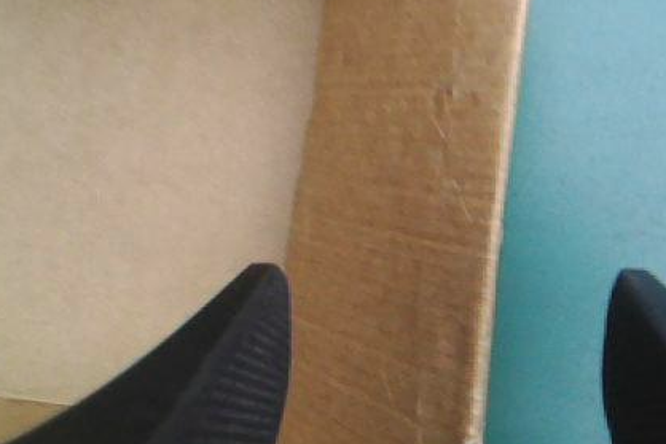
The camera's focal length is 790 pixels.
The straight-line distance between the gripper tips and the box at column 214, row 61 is 22.4 cm.
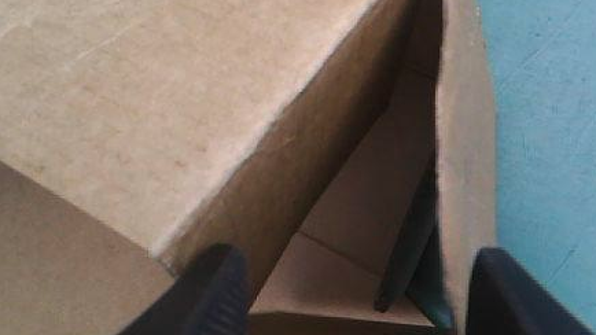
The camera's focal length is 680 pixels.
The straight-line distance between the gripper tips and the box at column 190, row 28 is 5.9 cm.
